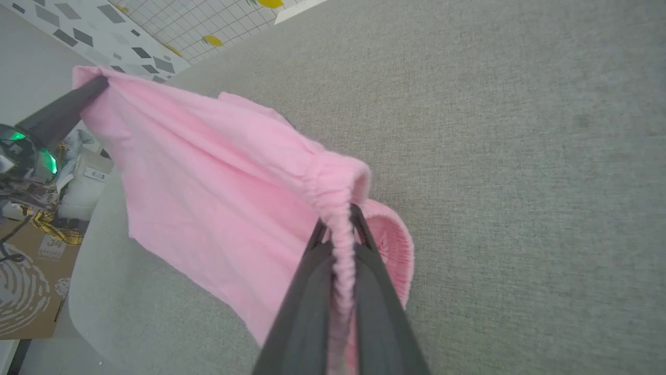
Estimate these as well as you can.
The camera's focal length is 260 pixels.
Q: Could you figure out which of the point at (552, 220) and the point at (92, 52) is farther away?
A) the point at (552, 220) B) the point at (92, 52)
A: B
Q: Less than 0.07 m between the lens and the point at (484, 313)?
A) Yes B) No
A: B
Q: Straight-line distance, the point at (552, 220) to the point at (133, 240)?
A) 0.047 m B) 0.098 m C) 0.203 m D) 0.421 m
A: D
Q: i need the depth for the point at (47, 275)
A) 0.351 m B) 0.663 m C) 1.250 m
A: C
Q: Say how much deeper the point at (133, 240) sits than the point at (387, 84).
A) 0.121 m B) 0.258 m
A: A
Q: distance from camera to the point at (386, 28)?
A) 0.051 m B) 0.141 m C) 0.085 m D) 0.234 m
A: D
